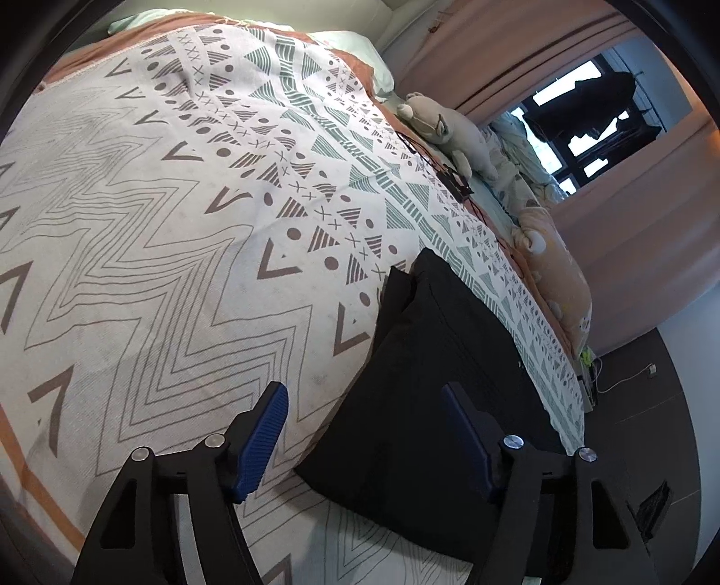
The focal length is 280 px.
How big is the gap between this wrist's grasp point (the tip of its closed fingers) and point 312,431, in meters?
0.067

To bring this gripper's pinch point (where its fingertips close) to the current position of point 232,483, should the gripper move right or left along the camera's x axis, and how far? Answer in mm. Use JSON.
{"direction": "left", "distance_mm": 34}

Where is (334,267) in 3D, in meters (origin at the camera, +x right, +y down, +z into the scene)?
(-0.024, -0.041, 0.253)

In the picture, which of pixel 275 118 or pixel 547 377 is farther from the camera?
pixel 547 377

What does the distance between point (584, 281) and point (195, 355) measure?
147.4 centimetres

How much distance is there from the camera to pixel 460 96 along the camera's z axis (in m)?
1.070

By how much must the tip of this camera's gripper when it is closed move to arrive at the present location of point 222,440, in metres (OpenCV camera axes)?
(-0.042, 0.005, -0.059)

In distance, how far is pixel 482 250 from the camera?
647mm

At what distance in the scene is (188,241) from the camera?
165 millimetres

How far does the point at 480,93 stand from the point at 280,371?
1.601m

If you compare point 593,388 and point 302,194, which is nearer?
point 302,194

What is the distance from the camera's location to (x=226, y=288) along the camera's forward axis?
167 mm

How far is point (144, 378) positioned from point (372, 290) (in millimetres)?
223

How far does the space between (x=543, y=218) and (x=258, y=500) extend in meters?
1.370

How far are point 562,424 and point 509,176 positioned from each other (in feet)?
4.400

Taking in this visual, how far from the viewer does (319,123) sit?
0.409 m

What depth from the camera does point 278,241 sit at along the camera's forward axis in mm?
229

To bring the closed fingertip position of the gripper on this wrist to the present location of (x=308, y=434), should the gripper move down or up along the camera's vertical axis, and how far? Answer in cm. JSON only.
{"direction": "down", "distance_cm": 4.5}

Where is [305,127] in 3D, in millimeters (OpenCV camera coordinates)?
(-90, -302, 373)

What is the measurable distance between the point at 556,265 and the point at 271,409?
1.203 metres

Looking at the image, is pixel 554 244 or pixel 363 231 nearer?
pixel 363 231

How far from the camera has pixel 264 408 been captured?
0.092m

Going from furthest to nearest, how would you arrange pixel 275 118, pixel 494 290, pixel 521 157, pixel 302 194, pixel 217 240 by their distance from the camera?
1. pixel 521 157
2. pixel 494 290
3. pixel 275 118
4. pixel 302 194
5. pixel 217 240

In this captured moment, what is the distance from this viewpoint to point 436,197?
565 mm

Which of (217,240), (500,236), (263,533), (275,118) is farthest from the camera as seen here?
(500,236)

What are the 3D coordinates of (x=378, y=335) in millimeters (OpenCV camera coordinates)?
(16, 20, 249)

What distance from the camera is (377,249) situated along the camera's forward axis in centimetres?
33.4
